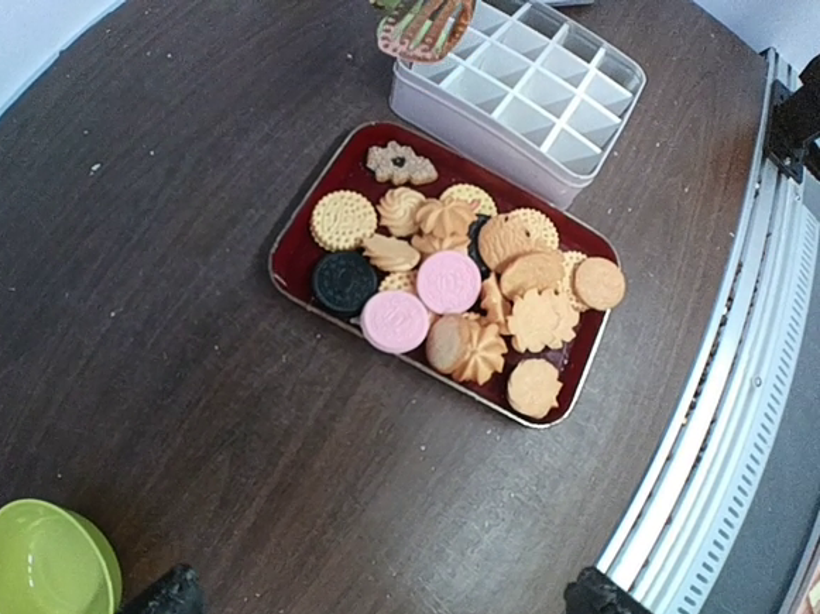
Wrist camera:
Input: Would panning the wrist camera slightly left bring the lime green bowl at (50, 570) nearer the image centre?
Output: yes
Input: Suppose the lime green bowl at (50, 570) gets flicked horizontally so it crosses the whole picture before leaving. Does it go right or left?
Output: right
